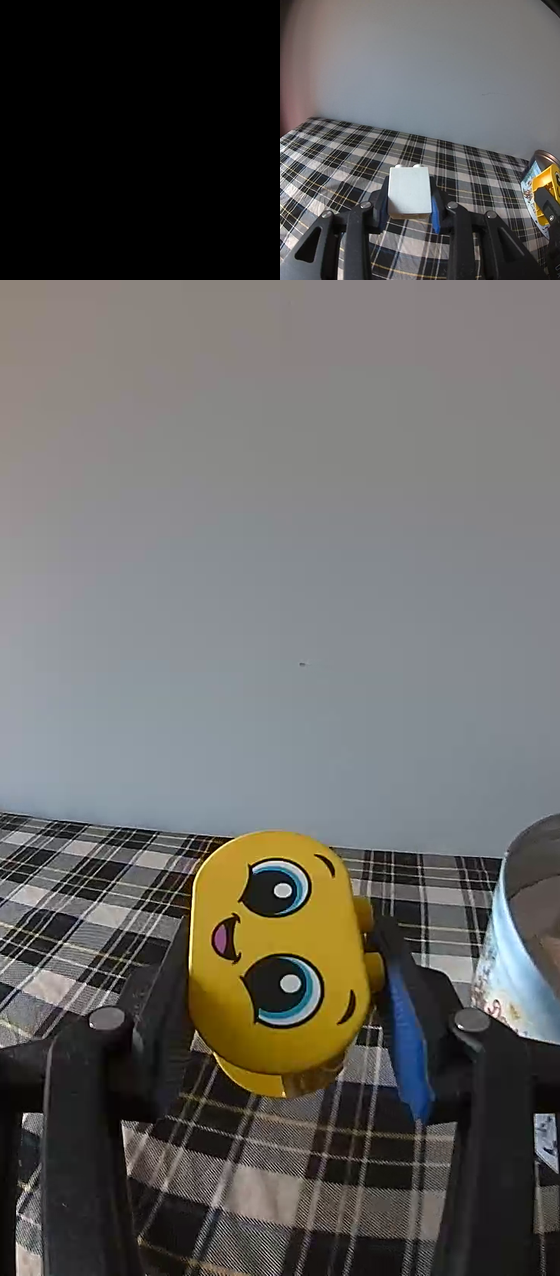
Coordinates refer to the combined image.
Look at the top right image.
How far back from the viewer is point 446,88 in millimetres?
366

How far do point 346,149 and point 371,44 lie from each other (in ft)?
1.095

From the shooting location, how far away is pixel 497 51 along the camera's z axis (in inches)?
11.21

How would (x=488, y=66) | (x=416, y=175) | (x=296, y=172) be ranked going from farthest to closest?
1. (x=488, y=66)
2. (x=296, y=172)
3. (x=416, y=175)

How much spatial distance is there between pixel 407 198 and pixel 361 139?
0.336 meters

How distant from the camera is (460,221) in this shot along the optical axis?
6.4 centimetres

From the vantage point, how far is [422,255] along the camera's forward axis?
0.145 meters

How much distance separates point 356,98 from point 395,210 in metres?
0.418

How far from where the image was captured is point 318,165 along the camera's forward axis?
0.253 meters

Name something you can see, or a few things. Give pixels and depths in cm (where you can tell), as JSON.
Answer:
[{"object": "wall", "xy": [413, 76], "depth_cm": 35.7}, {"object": "yellow face block", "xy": [550, 188]}, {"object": "plaid cloth", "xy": [327, 172], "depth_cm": 24.5}, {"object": "tin", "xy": [529, 179]}, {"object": "white block", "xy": [409, 193], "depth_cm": 9.9}]

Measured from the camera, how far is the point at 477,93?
36.0cm

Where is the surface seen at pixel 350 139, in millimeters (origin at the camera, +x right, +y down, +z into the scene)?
(-216, -4, 369)

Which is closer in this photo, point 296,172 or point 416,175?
point 416,175

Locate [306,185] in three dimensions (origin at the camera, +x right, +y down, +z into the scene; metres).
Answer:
(-0.246, 0.098, 0.194)

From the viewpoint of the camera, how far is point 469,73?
1.099 ft

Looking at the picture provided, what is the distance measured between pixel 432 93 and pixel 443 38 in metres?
0.181

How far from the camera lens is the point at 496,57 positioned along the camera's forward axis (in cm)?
29.7
